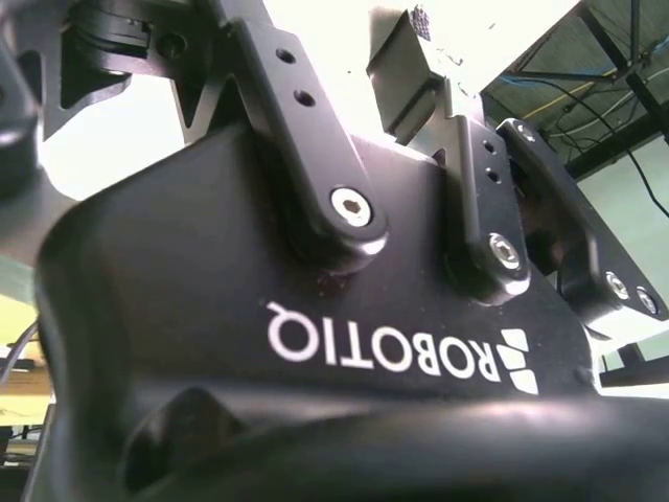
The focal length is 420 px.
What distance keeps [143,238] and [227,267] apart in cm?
1.4

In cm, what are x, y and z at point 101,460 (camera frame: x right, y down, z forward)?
(-2.9, 2.7, 5.2)

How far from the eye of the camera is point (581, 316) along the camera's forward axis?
0.365ft

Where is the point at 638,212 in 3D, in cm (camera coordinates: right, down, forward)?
(118.9, -14.2, 158.8)

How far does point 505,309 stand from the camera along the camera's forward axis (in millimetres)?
94

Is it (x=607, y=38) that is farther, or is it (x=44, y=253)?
(x=607, y=38)

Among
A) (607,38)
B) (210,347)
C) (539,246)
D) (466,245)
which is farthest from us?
(607,38)

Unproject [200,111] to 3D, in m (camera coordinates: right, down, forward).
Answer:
(-0.036, -0.038, 0.113)

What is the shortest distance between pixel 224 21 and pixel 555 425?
112 mm

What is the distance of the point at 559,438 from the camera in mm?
65

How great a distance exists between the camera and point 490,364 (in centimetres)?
8.3

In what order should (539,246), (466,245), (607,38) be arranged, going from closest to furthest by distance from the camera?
(466,245)
(539,246)
(607,38)

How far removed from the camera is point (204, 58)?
0.388ft

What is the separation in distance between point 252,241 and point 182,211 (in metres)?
0.01

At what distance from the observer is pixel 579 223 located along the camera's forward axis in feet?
0.40

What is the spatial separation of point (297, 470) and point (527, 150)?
126 millimetres

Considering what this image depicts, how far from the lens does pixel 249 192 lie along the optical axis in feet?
0.26

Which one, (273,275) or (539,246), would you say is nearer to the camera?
(273,275)

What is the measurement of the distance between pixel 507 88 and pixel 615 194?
60.2 cm

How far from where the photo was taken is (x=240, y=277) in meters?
0.07

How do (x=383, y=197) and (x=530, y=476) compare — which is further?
(x=383, y=197)

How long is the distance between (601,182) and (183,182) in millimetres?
1870

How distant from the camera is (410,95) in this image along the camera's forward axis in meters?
0.15
